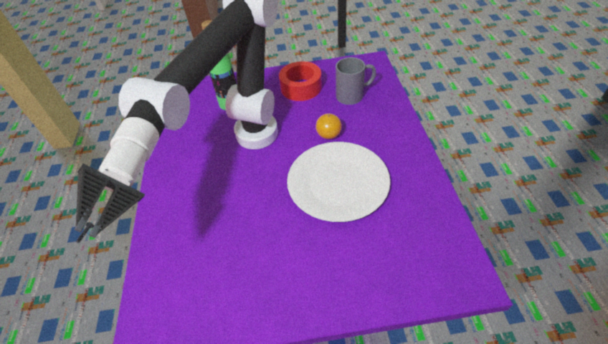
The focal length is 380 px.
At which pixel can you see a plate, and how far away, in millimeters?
[338,181], 838 millimeters

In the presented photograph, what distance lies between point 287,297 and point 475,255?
0.355m

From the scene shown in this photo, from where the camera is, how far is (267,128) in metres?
0.918

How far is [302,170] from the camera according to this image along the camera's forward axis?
85.7cm

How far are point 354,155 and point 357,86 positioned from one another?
0.200 m

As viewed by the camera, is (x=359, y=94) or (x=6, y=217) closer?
(x=359, y=94)

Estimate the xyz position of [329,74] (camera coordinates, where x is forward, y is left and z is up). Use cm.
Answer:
(109.6, -7.3, 27.8)

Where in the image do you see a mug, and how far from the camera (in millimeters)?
(351, 82), 952 millimeters

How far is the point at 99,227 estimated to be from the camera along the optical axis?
1.652ft

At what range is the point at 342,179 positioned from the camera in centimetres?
84.1

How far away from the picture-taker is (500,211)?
1607mm

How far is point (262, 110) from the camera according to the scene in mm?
844

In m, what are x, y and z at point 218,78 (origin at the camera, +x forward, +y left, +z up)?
(0.947, 0.212, 0.232)

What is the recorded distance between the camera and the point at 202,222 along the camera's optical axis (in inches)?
31.44

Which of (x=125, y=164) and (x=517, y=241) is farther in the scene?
(x=517, y=241)

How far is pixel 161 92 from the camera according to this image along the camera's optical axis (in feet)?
2.056

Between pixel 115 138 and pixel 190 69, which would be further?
pixel 190 69

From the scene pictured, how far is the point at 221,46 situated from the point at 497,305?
0.670 m

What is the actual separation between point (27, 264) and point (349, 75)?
156.0 cm
